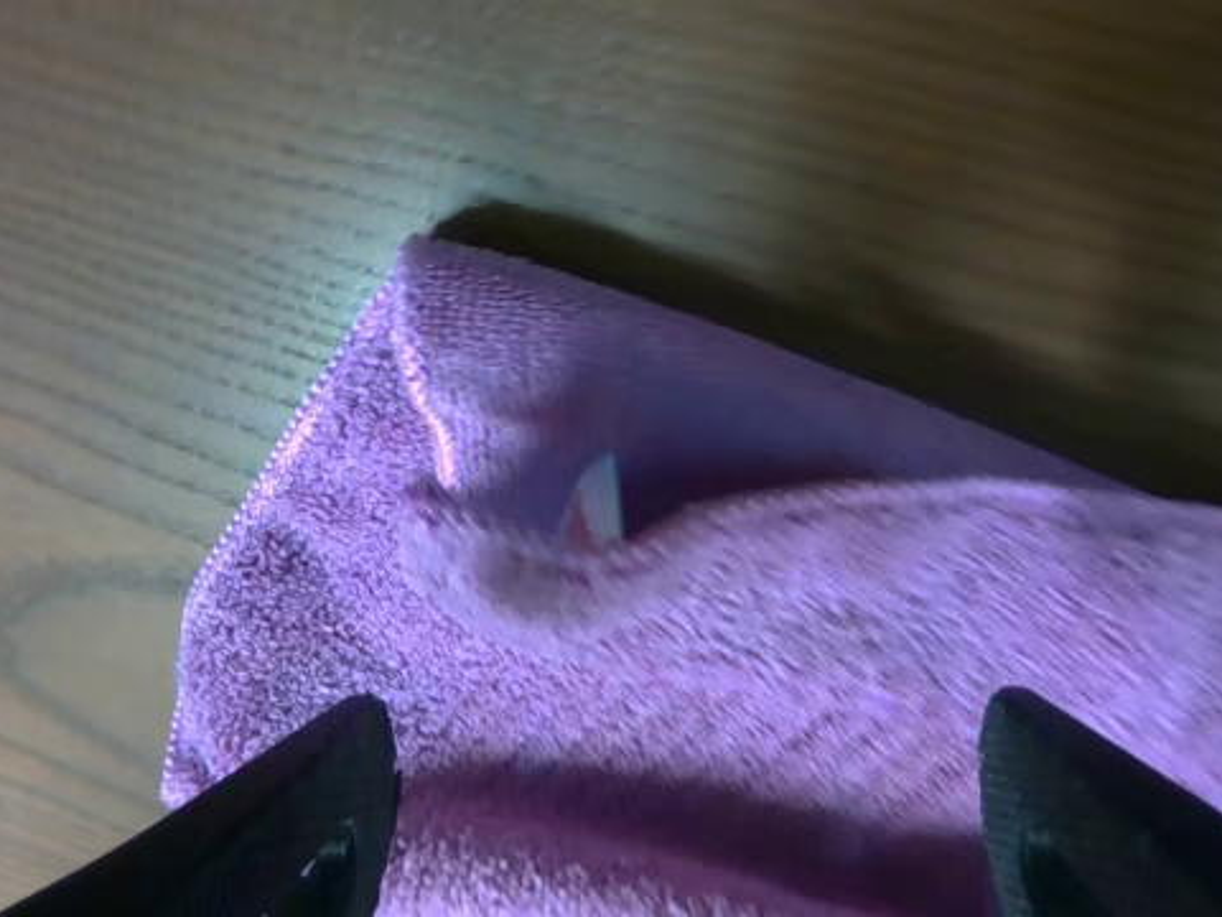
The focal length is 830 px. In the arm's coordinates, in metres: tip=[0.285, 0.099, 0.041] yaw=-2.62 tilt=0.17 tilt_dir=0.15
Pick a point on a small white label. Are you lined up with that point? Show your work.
Small white label: at (599, 497)
Where the gripper would land: (719, 567)
Gap right in the picture ≈ -0.021 m
Gap up in the picture ≈ 0.010 m
Picture right, in the arm's axes = (cos(yaw), sin(yaw)) = (cos(-2.62), sin(-2.62)) = (-0.867, -0.498)
Picture up, in the arm's axes = (-sin(yaw), cos(yaw)) = (0.498, -0.867)
Move = gap right × picture right + gap up × picture up = -0.021 × (-0.867, -0.498) + 0.010 × (0.498, -0.867) = (0.023, 0.002) m
Goal = tip + move = (0.285, 0.099) + (0.023, 0.002) = (0.308, 0.101) m
Length of the move = √(0.023² + 0.002²) = 0.023 m
Lined up (within 0.02 m)? 0.023 ≥ 0.02, so no
